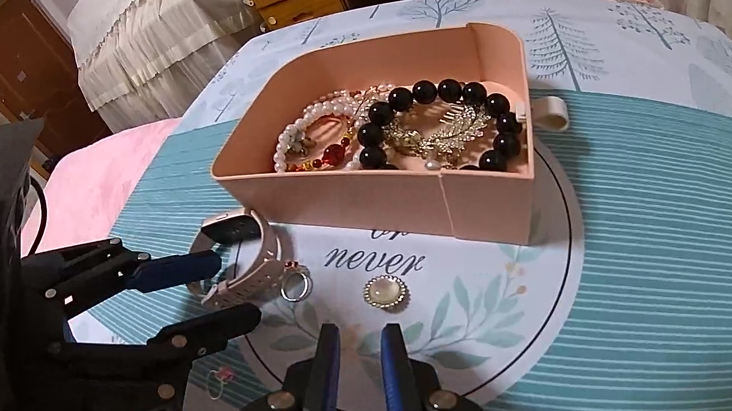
Q: Compared to 5.1 centimeters, is the round brooch at (x=385, y=292) wider?
A: no
